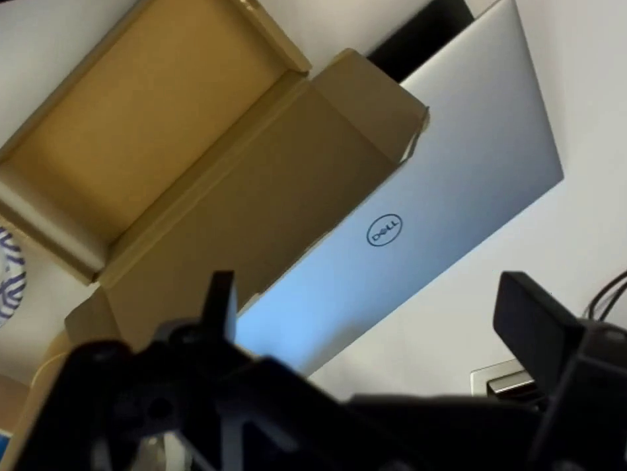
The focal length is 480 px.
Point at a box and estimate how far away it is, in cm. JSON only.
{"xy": [192, 159], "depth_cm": 42.1}
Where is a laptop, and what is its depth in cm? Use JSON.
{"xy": [483, 167], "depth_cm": 42.4}
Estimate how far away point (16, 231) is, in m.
0.37
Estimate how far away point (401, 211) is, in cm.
41.7
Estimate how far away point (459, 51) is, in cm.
35.1
